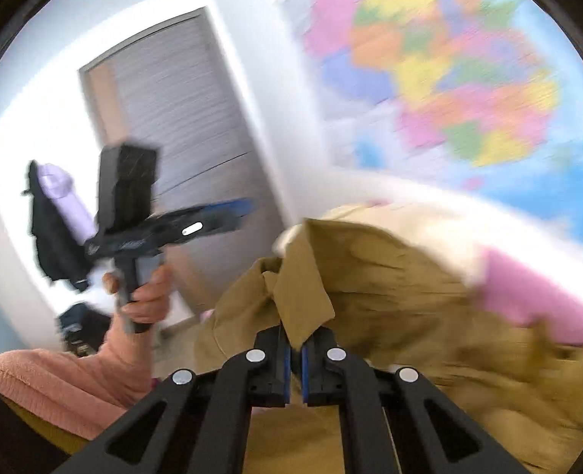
Estimate how far from the lens the spot at pixel <435, 129> is. [centimetres]

33.3

Tell me whether the spot at pixel <344, 148> is closer to the camera than the spot at pixel <454, 130>. Answer yes or no.

No.

How far from the camera would you say the spot at pixel <232, 195> is in centimetres?

148.5

checking depth order, the spot at pixel <350, 179> or the spot at pixel <460, 106> nearer the camera?

spot at pixel <460, 106>

